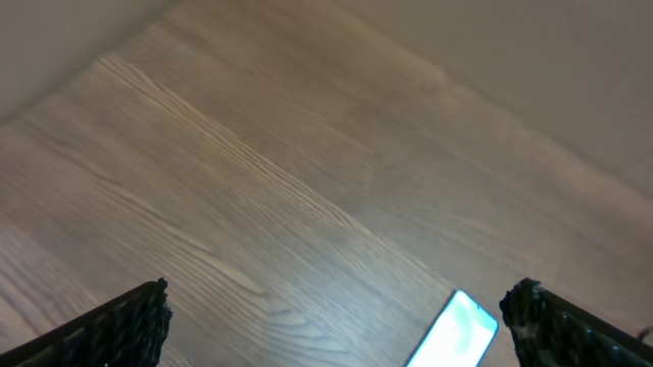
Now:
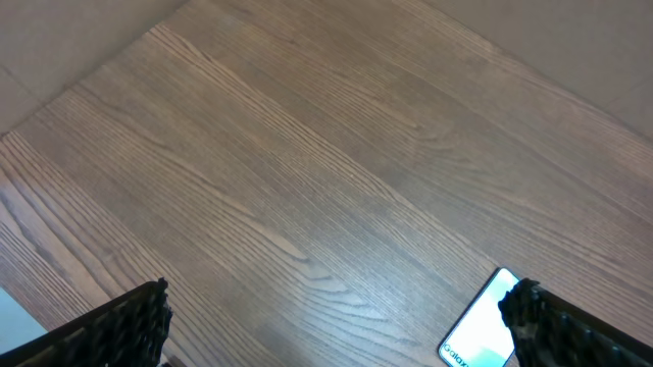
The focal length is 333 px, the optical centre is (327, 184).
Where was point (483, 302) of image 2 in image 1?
[441, 325]
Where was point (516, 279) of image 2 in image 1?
[473, 301]
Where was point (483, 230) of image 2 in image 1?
[439, 254]
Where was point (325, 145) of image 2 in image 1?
[283, 174]
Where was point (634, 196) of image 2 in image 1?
[578, 213]
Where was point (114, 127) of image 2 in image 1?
[60, 163]
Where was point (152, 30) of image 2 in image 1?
[103, 60]
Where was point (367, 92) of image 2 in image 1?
[324, 119]
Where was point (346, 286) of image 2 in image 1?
[305, 319]
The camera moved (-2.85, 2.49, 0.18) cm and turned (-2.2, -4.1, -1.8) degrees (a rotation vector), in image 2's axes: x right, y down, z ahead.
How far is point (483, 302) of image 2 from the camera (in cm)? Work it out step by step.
Match in image 1: (441, 325)
Lens distortion: small
Corrected for the turn = (441, 325) rotated by (2.2, 4.1, 1.8) degrees = (462, 318)
Disparity in x = 462 - 483 = -21 px
Pixels from centre = 462 - 327 = 135 px
Depth = (focal length · move right - pixels from centre · move ahead) / disparity = (333 · (-2.85) - 135 · 0.18) / (-21) = (-949.05 - 24.3) / (-21) = -973.35 / (-21) = 46.4 cm
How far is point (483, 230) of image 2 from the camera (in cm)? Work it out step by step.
Match in image 1: (439, 254)
Lens distortion: small
Corrected for the turn = (439, 254) rotated by (2.2, 4.1, 1.8) degrees = (463, 246)
Disparity in x = 463 - 483 = -20 px
Pixels from centre = 463 - 327 = 136 px
Depth = (focal length · move right - pixels from centre · move ahead) / disparity = (333 · (-2.85) - 136 · 0.18) / (-20) = (-949.05 - 24.48) / (-20) = -973.53 / (-20) = 48.7 cm
